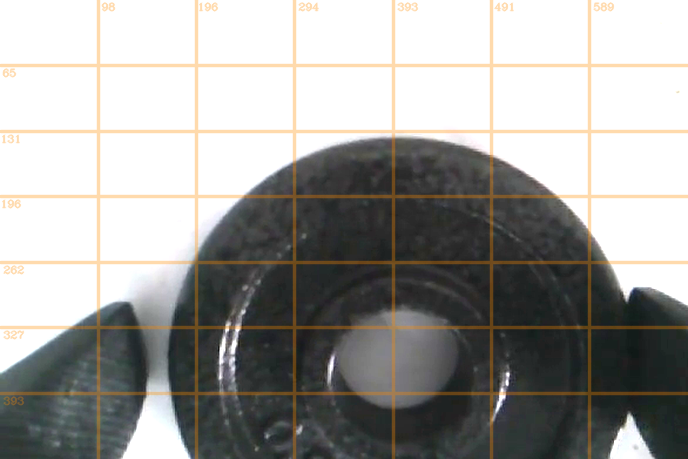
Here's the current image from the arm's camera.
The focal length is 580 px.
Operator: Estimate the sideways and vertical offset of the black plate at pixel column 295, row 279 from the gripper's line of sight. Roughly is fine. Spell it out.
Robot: sixteen millimetres to the left and twenty millimetres up
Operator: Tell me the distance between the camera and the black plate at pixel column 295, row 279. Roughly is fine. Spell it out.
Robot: one hundred five millimetres
